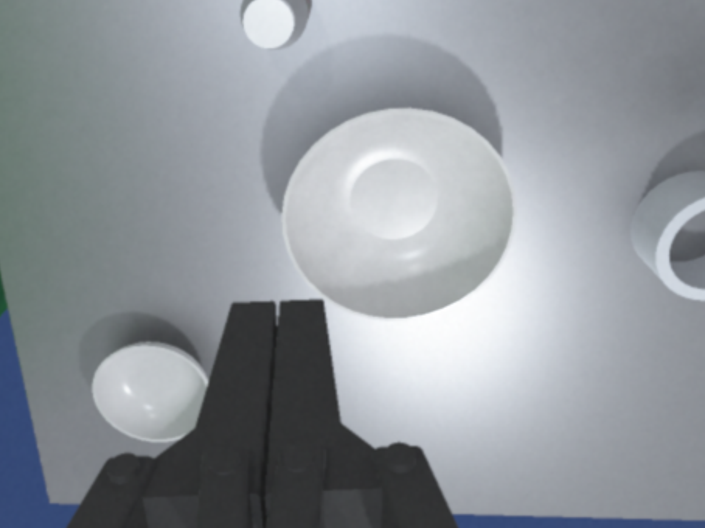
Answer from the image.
What distance along the pointing axis separates the jaws from the bottle?
A. 594 mm B. 1279 mm C. 2755 mm D. 276 mm
Answer:
D. 276 mm
What left-right shift would put the TCP in line with the bowl located at (399, 215)?
A. 85 mm to the right B. 85 mm to the left
Answer:
A. 85 mm to the right
For a straight-on approach to the bottle, what lateral and vertical repositioning does the gripper need first?
A. 12 mm to the left and 32 mm down B. 12 mm to the left and 32 mm up
Answer:
B. 12 mm to the left and 32 mm up
Is pixel (201, 224) to the gripper's left or to its right?
A. left B. right
Answer:
A. left
Estimate the camera's range to the bowl located at (399, 215).
A. 556 mm B. 285 mm
Answer:
A. 556 mm
